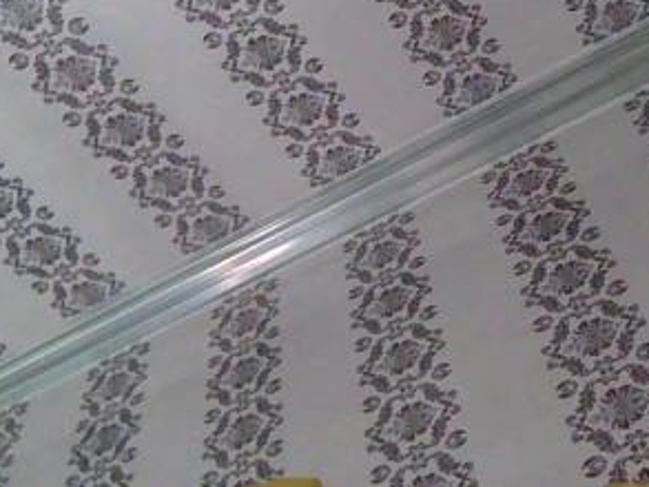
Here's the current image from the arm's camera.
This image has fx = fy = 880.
Nearer to camera: the surface at (x=552, y=56), or the surface at (x=424, y=472)? Answer: The surface at (x=424, y=472) is closer to the camera.
Say how much deeper the surface at (x=572, y=160) sits than the surface at (x=557, y=370). [m] Answer: About 0.130 m.
Checking: how far is the surface at (x=280, y=368) from my camera right now? [m] Answer: Somewhere near 0.706 m.
distance from camera to the surface at (x=45, y=346)? [m] Answer: Approximately 0.872 m.
the depth at the surface at (x=204, y=384)? [m] Answer: Roughly 0.744 m from the viewpoint.
